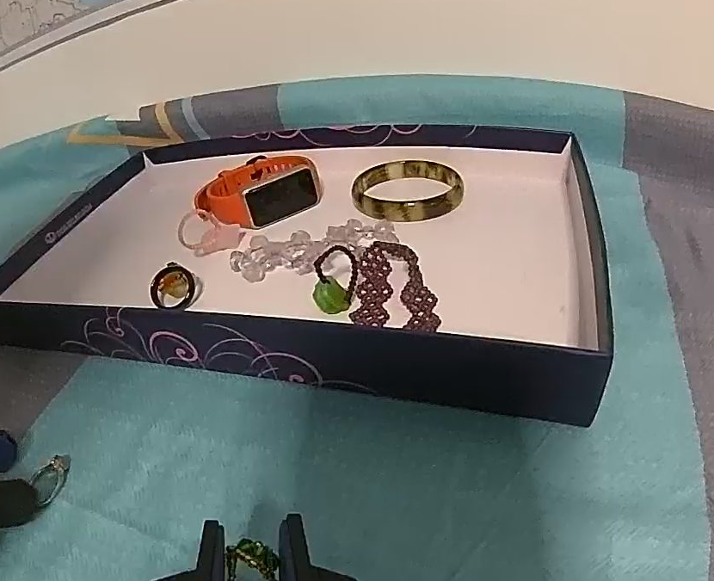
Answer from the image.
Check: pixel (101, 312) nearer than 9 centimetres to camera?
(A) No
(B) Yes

A

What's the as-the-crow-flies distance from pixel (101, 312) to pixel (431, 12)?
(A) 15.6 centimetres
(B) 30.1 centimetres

B

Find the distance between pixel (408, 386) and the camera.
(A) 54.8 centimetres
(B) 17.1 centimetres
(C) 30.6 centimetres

B

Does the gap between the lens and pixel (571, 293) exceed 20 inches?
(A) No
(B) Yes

A

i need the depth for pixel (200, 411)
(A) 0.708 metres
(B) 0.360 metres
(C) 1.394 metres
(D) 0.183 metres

D

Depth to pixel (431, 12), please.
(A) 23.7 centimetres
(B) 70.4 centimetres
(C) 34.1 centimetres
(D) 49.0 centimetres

C

